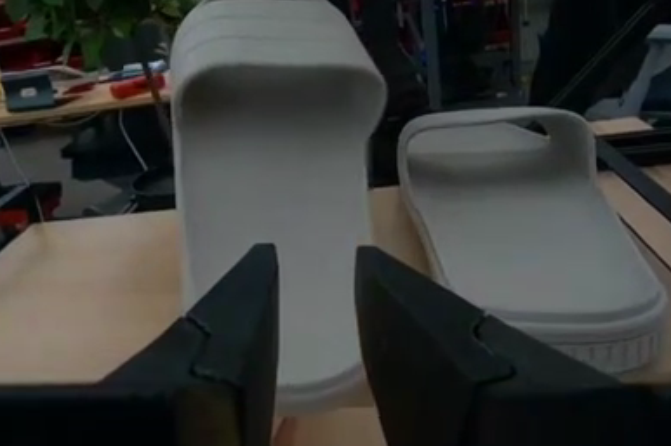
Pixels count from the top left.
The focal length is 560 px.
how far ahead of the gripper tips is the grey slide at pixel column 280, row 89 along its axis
approximately 6.8 inches
